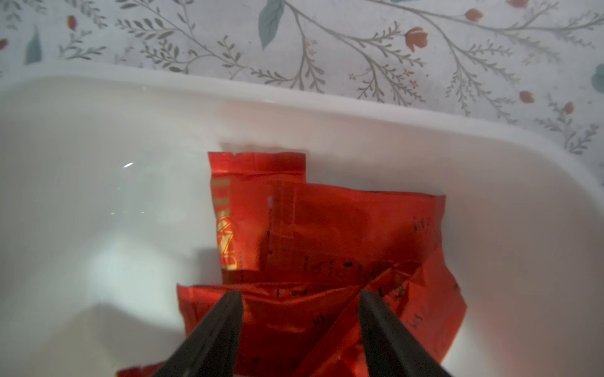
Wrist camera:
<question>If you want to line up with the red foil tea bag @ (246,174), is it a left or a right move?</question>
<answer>left</answer>
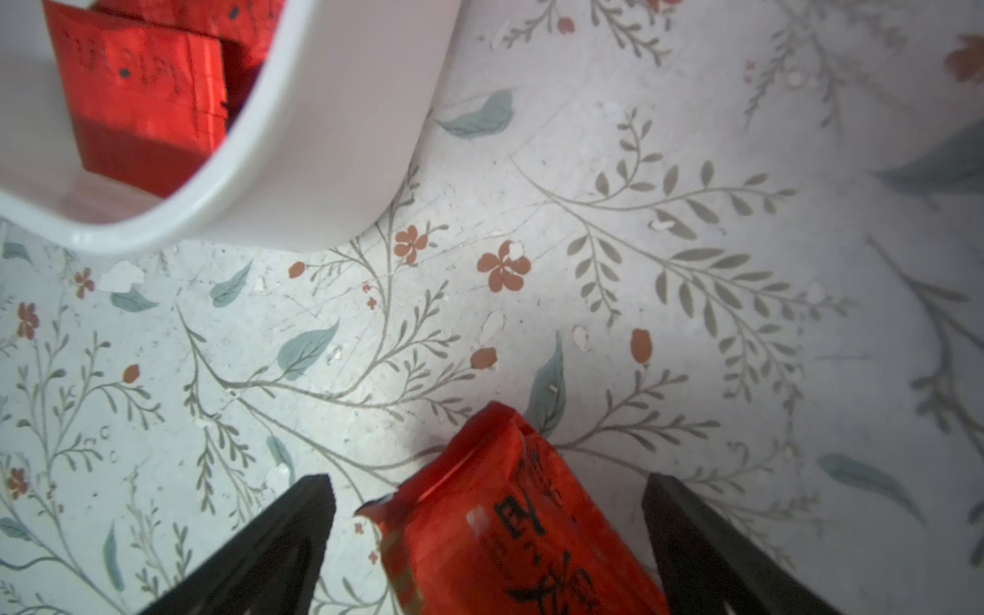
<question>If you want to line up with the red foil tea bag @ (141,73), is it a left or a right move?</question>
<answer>left</answer>
